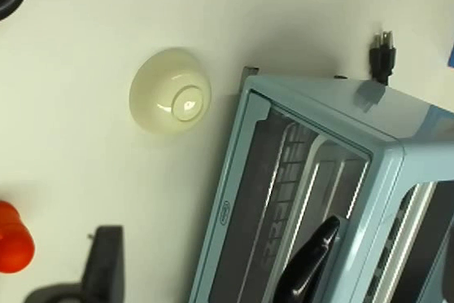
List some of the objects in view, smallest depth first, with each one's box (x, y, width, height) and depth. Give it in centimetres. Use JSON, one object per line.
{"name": "white bowl", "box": [129, 48, 82, 86], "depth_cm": 53.0}
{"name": "black power plug", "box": [369, 31, 27, 55], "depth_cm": 67.7}

